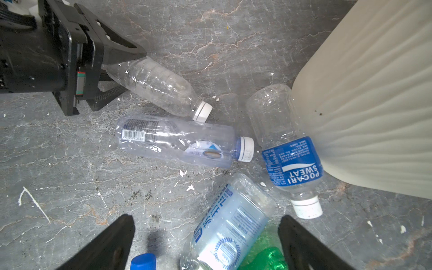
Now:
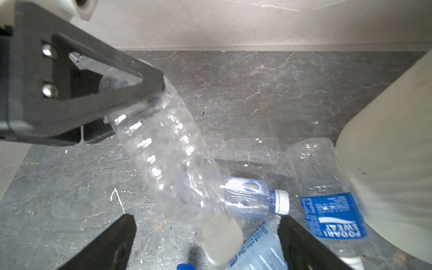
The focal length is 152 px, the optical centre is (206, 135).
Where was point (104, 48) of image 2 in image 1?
moved
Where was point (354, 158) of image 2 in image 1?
[310, 101]
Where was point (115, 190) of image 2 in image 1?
[24, 189]
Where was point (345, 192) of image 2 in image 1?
[305, 137]
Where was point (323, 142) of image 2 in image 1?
[283, 88]
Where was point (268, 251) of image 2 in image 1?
[235, 213]
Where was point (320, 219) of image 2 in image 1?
[283, 168]
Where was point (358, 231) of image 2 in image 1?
[317, 172]
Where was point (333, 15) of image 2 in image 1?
out of view
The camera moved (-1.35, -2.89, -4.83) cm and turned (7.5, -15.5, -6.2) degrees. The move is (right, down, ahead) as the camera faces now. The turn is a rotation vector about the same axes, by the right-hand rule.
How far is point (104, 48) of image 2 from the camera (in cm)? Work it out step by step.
Match in image 1: it moved, so can't triangulate
Depth ≈ 10.1 cm
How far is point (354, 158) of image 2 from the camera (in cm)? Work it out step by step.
Match in image 1: (310, 101)
Lens distortion: small
Corrected for the turn = (310, 101) rotated by (-7.5, 15.5, 6.2) degrees = (386, 132)
Disparity in x = 386 - 354 = 32 px
Pixels from centre = 386 - 206 = 180 px
Depth = (focal length × move right - pixels from centre × move ahead) / disparity = (152 × (-1.35) - 180 × (-4.83)) / 32 = (-205.2 - (-869.4)) / 32 = 664.2 / 32 = 20.8 cm
